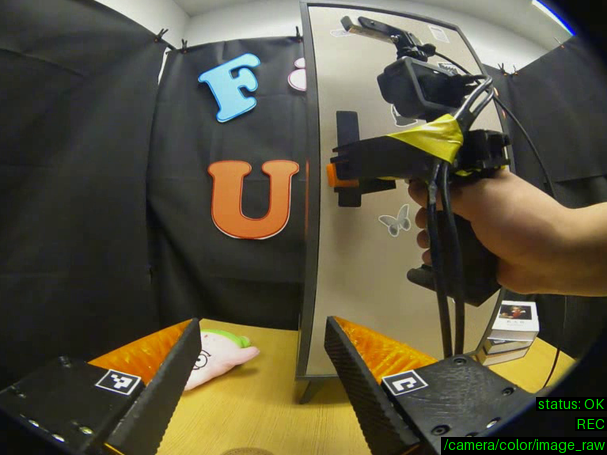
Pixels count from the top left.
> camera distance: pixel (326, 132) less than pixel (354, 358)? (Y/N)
N.
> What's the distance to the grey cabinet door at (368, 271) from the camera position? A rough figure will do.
36 centimeters.
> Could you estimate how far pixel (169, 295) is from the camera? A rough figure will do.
93 centimeters.
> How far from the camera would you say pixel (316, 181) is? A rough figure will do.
35 centimeters.
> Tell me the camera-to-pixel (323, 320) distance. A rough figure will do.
36 centimeters.
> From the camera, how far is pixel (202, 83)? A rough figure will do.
94 centimeters.
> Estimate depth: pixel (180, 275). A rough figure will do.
92 centimeters.
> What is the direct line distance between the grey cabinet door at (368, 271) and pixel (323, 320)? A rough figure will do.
11 centimeters.
